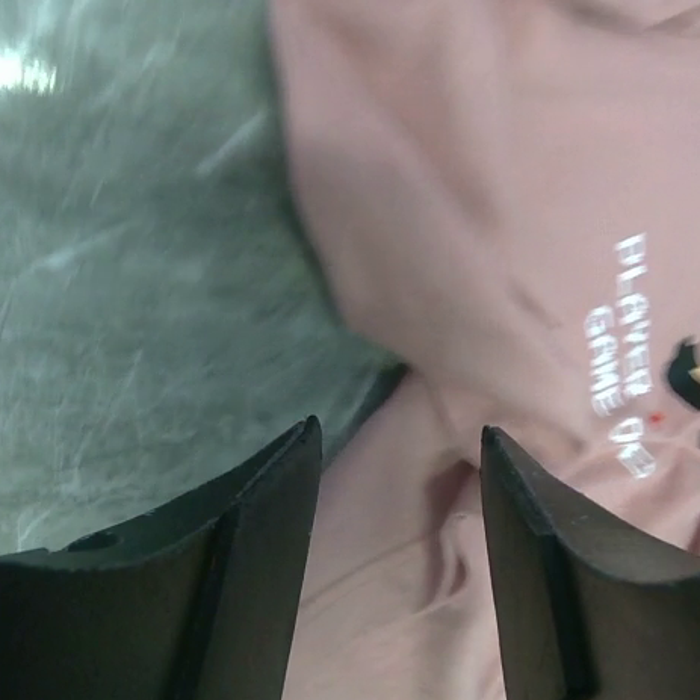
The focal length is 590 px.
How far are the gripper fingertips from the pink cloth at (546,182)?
120 millimeters
